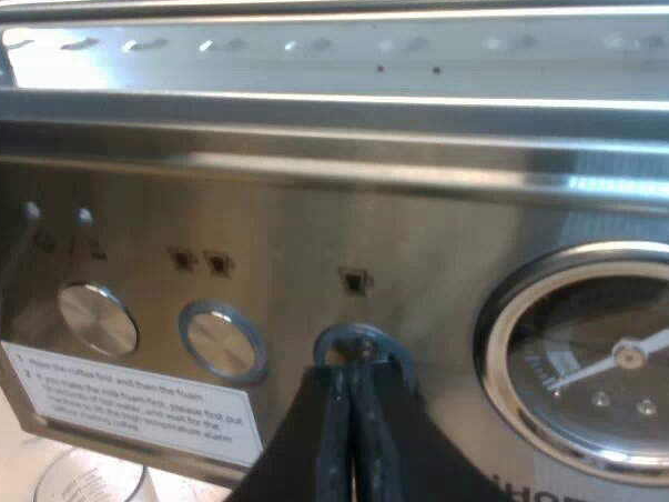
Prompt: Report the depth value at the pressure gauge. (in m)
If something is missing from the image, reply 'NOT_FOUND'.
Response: Approximately 0.107 m.

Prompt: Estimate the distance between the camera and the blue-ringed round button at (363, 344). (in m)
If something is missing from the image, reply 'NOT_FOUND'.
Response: Approximately 0.119 m.

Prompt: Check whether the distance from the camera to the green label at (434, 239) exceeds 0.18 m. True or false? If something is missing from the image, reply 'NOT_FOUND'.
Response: NOT_FOUND

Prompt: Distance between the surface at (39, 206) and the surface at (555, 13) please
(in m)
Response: Approximately 0.099 m.

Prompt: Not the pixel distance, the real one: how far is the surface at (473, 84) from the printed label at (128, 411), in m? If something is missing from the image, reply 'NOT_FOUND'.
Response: Approximately 0.111 m.

